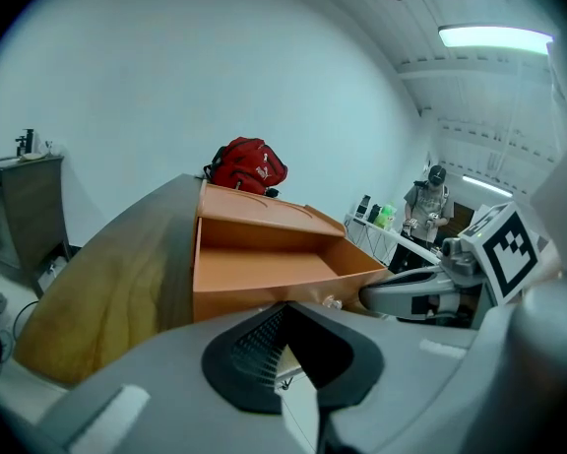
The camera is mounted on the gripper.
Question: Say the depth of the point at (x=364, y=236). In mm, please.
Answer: 1617 mm

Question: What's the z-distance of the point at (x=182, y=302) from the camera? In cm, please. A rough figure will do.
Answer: 11 cm

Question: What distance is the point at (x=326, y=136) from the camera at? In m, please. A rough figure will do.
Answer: 1.07 m

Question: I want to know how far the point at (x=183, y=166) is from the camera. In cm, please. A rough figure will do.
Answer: 75 cm

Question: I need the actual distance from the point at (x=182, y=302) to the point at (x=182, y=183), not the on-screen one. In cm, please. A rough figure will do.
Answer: 58 cm

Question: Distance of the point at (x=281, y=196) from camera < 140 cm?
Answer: yes

